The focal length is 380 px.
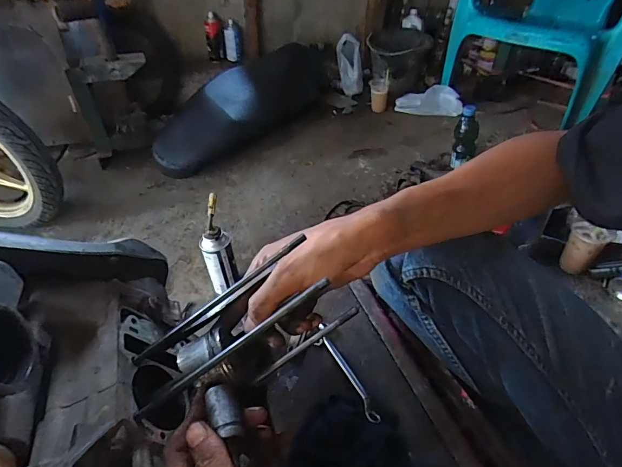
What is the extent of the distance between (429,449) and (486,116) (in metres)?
1.35

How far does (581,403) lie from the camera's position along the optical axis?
39.2 centimetres

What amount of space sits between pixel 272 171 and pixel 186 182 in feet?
1.00

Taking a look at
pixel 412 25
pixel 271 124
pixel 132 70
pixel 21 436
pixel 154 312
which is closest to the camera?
pixel 21 436

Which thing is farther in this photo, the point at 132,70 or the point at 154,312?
the point at 132,70

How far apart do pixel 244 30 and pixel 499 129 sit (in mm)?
1133

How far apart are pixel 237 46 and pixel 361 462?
1711 millimetres

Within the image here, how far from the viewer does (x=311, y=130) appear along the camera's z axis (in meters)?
1.45

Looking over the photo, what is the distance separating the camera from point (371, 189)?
45.65 inches

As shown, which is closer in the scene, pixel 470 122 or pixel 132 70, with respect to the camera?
pixel 470 122

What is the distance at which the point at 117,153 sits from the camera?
139.2cm

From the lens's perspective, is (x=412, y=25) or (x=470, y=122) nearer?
(x=470, y=122)

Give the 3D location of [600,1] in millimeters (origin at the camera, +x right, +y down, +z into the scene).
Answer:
(954, -767, 1260)

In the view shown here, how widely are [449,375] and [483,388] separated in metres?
0.04

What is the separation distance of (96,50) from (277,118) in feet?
2.10

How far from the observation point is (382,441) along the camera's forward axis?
36.4 centimetres

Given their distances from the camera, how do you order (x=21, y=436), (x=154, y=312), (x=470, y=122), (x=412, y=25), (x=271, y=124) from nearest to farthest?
(x=21, y=436), (x=154, y=312), (x=470, y=122), (x=271, y=124), (x=412, y=25)

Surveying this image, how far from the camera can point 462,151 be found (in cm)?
109.1

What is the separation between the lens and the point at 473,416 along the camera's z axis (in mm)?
419

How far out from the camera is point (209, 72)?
1668 millimetres

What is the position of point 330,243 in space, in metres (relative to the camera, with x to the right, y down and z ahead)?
(0.015, 0.008, 0.303)

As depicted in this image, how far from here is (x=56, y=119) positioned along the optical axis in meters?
1.47

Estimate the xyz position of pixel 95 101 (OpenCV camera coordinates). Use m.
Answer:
(-0.729, -0.448, 1.284)
